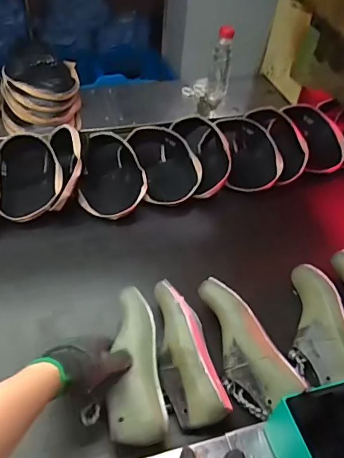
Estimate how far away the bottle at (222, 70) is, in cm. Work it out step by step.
Opposite edges: (225, 25), (215, 106)
Real span ≈ 22.6 cm
Span in the image = √((225 - 215)² + (106 - 25)²) = 82 px
Focal length ≈ 430 px
Depth = focal length × real span / span in the image = 430 × 22.6 / 82 = 118.5 cm
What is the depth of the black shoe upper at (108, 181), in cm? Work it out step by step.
Opposite edges: (111, 131), (111, 219)
Real span ≈ 19.5 cm
Span in the image = 219 - 131 = 88 px
Depth = focal length × real span / span in the image = 430 × 19.5 / 88 = 95.3 cm
